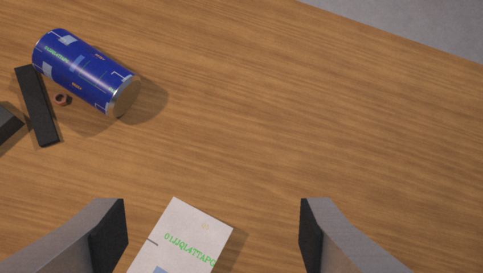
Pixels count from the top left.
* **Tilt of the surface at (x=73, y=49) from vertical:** 79°
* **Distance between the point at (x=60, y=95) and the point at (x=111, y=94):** 10.0 cm
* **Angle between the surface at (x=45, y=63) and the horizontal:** 51°
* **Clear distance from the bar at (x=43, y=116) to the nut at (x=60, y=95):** 0.9 cm
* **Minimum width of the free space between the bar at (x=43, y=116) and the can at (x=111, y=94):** 1.2 cm
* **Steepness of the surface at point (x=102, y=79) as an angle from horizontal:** 11°
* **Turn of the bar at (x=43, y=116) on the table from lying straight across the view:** 65°
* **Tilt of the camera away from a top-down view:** 21°
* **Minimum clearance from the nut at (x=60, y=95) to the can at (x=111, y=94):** 1.0 cm
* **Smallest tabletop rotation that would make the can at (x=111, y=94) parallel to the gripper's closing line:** 31°
